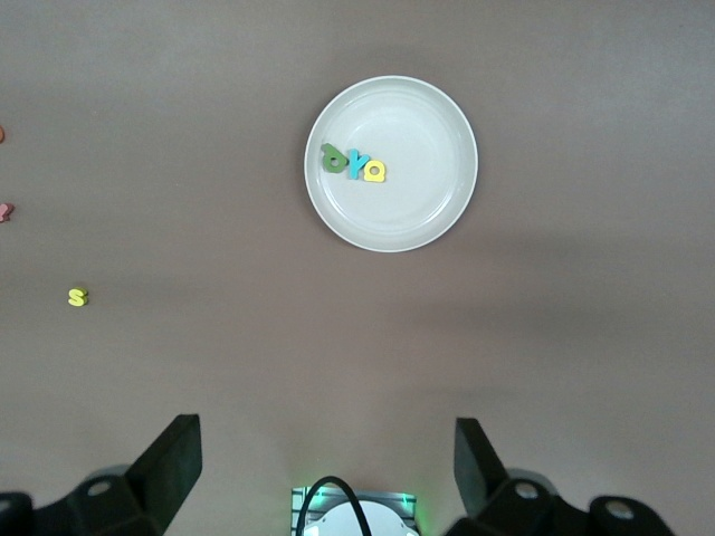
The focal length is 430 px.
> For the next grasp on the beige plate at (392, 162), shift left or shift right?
Right
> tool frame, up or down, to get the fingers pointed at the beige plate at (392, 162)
Up
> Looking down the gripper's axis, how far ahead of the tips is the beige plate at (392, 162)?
36.6 cm
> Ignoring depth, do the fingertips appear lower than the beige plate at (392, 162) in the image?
Yes
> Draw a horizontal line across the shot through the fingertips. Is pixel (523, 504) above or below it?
Below
